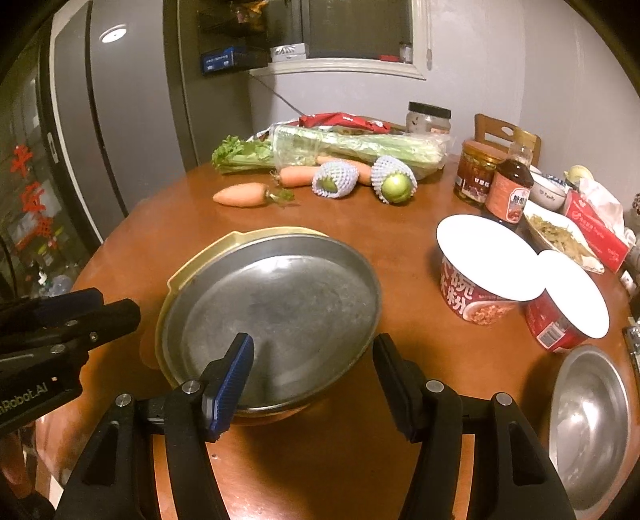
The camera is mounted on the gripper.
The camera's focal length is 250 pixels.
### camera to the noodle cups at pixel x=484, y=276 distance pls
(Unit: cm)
about 15cm

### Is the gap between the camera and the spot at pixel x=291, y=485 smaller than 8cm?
nope

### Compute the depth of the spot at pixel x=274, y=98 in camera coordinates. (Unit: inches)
about 42in

